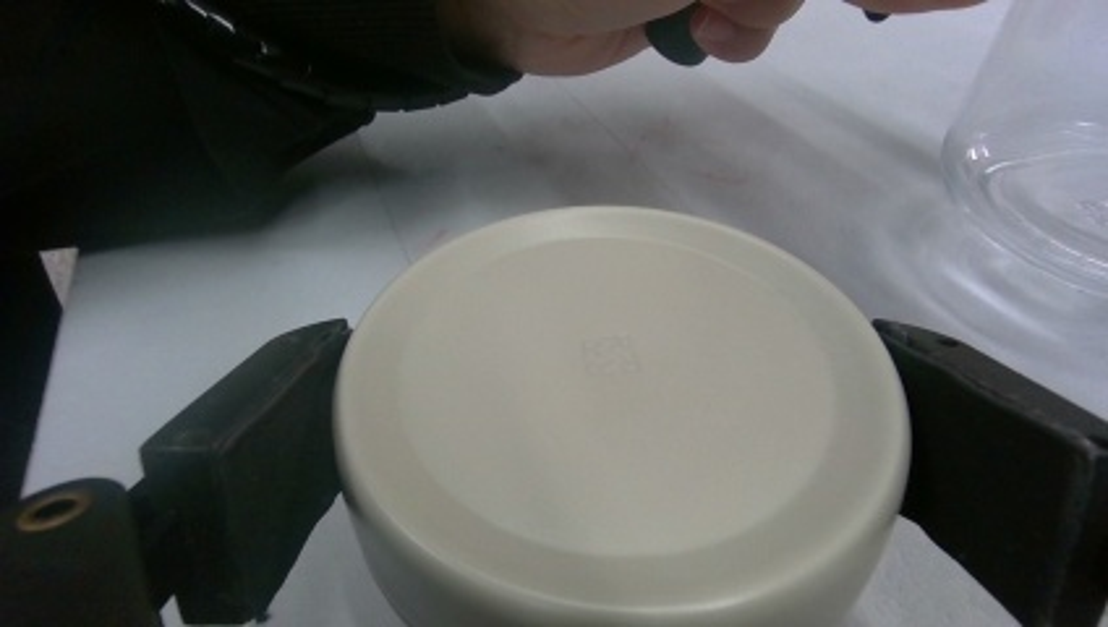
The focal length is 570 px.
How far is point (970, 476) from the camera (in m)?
0.07
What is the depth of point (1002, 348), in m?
0.15
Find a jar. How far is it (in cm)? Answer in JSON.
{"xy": [1038, 144], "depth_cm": 20.3}
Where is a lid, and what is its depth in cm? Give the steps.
Location: (623, 403)
Edges: (335, 416), (908, 416)
Size in pixels = 908 − 335 = 573 px
True size ≈ 7.2 cm
Depth = focal length × true size ÷ size in pixels = 570 × 7.2 ÷ 573 = 7.2 cm
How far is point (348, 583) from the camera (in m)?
0.12
